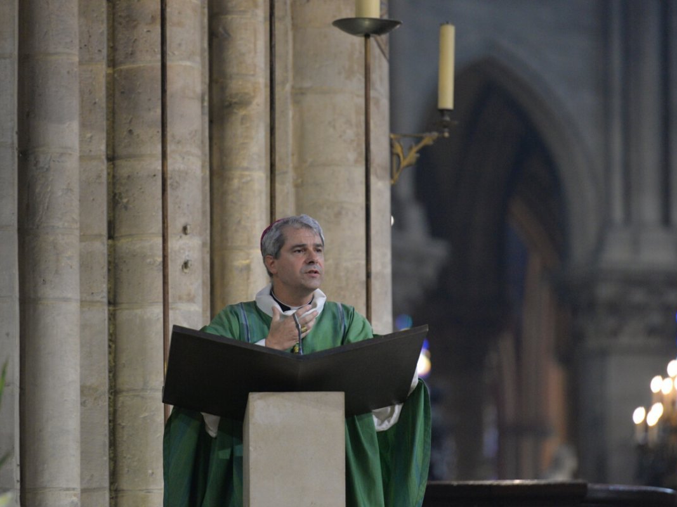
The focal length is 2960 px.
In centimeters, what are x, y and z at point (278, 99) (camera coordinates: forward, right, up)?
(1280, -26, 67)

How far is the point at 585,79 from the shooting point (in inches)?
1244

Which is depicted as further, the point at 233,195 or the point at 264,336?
the point at 233,195

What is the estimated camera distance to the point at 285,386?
21.8ft

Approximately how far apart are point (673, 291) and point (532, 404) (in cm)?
2248

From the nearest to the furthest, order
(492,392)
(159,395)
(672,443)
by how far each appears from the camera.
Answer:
1. (159,395)
2. (672,443)
3. (492,392)

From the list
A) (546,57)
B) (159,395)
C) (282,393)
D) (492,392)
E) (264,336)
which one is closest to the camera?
(282,393)

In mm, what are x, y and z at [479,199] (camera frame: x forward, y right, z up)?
(42624, 2030, 782)

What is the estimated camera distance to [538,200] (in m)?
43.8

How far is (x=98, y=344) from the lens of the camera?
34.8 feet

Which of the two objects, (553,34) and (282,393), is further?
(553,34)

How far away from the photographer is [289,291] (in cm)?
764

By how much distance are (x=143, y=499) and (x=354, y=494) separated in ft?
10.6

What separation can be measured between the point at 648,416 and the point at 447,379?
16.2m

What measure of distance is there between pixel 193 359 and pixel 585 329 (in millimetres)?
25472

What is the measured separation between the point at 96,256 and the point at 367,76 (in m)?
1.43

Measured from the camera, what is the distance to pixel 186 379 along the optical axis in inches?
269

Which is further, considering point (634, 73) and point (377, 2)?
point (634, 73)

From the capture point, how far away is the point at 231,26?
11985 mm

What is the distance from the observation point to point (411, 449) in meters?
7.61

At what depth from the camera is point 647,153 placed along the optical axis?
3101 centimetres

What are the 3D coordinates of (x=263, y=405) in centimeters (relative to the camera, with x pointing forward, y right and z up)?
(651, -16, -33)

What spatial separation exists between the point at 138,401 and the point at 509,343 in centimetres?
4358
